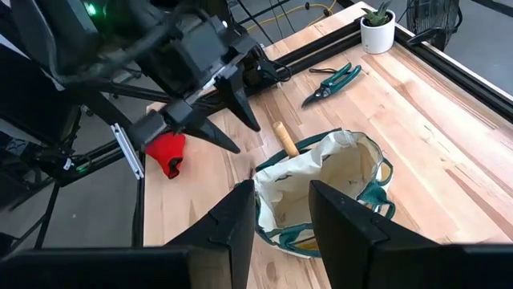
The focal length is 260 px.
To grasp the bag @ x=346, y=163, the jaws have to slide right.
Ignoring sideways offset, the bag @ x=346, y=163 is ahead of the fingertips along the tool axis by 26.5 centimeters.
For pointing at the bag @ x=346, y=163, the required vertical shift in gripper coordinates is down.
